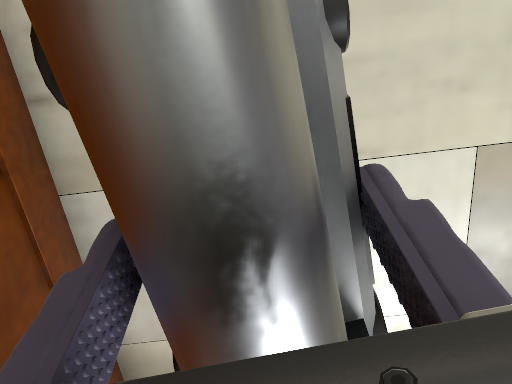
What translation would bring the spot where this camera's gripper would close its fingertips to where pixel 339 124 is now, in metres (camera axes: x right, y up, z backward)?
(0.026, 0.027, 0.032)

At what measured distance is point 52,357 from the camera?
0.095 meters

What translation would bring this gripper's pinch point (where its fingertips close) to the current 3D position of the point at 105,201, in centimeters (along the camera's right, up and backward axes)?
(-14.3, -0.1, -26.9)

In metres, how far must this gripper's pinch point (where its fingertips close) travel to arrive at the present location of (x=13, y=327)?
0.274

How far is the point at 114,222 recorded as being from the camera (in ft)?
0.482

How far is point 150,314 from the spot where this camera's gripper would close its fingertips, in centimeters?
37.3

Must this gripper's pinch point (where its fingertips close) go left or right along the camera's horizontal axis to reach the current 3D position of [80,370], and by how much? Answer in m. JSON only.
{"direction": "left", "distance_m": 0.037}

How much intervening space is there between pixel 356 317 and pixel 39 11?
126 mm

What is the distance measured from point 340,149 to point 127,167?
6.4 cm

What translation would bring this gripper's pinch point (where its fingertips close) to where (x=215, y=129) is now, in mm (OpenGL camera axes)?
(-4, 19, 79)

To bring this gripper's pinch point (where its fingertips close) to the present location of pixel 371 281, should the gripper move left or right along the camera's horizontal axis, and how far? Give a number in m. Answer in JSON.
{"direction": "right", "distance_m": 0.044}

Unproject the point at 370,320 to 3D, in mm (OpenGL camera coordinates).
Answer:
(41, -46, -155)

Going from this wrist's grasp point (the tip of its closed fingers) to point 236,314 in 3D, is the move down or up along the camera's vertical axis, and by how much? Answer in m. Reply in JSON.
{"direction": "down", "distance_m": 0.017}

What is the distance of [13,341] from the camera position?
0.331 meters

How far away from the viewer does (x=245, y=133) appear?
7.6 centimetres

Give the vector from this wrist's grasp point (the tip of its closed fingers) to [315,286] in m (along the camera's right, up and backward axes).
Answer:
(0.017, -0.013, 0.055)

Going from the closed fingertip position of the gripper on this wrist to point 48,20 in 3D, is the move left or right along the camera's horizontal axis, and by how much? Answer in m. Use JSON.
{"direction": "left", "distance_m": 0.030}

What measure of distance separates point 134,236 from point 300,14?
65 mm

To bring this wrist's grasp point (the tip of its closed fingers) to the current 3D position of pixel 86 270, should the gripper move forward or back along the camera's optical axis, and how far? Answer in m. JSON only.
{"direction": "back", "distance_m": 0.030}

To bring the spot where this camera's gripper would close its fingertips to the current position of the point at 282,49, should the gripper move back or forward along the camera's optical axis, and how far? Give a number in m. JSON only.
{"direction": "back", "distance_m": 0.073}
